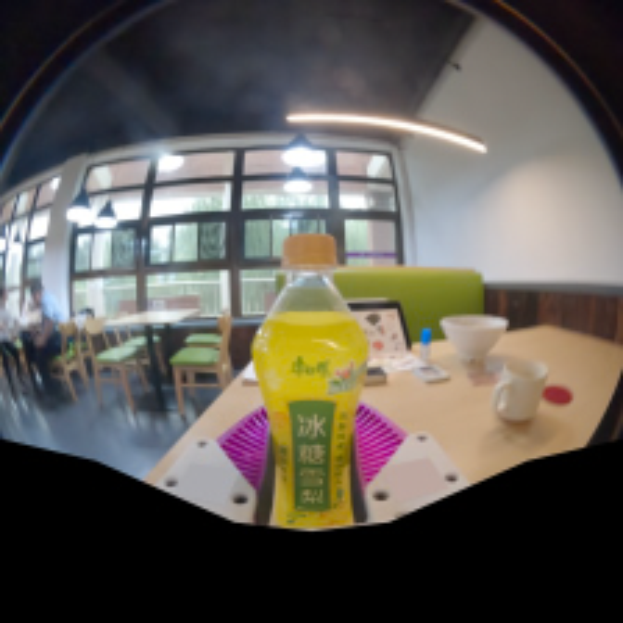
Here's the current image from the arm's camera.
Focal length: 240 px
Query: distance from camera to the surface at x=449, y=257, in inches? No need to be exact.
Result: ~85 inches
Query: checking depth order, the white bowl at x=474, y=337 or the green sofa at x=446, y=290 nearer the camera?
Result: the white bowl
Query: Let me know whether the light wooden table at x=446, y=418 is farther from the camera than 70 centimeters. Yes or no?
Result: no
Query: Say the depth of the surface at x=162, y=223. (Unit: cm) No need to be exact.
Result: ~270 centimeters
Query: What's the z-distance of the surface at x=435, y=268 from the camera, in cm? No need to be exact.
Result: ~137 centimeters
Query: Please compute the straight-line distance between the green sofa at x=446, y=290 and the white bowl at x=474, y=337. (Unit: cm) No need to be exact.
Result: ~96 centimeters
